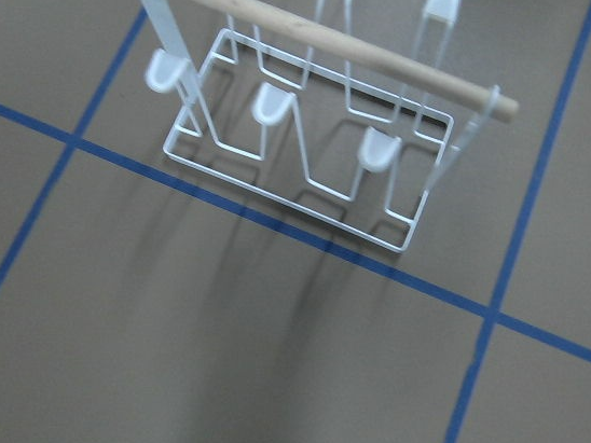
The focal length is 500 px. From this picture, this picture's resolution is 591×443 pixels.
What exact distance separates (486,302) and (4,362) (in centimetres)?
40.9

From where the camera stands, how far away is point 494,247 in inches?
16.94

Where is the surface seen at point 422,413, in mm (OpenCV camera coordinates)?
(103, 156, 406)

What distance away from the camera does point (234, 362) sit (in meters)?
0.419

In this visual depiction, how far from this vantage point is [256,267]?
0.433 metres

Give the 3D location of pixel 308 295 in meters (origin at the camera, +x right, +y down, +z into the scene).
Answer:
(0.012, 0.064, 0.428)

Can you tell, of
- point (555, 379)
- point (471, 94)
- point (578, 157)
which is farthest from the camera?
point (578, 157)

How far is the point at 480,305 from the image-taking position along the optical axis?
422 millimetres

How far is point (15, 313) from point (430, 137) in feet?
1.292

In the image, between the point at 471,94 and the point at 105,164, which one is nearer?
the point at 471,94

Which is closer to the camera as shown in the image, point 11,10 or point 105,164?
point 105,164

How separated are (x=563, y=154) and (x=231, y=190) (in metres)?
0.302

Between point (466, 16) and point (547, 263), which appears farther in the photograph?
point (466, 16)

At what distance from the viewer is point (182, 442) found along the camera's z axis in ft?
1.338

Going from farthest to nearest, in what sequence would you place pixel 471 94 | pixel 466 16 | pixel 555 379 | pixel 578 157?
pixel 466 16, pixel 578 157, pixel 555 379, pixel 471 94

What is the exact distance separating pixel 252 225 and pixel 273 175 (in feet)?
0.162

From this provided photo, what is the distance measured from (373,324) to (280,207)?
129mm

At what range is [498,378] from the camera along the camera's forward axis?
409 millimetres

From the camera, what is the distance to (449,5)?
304 mm

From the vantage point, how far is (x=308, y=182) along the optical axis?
44.4cm

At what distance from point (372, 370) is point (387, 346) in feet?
0.076

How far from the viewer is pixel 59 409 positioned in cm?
41.6

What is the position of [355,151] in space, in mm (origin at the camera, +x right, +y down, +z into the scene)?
(54, -64, 450)
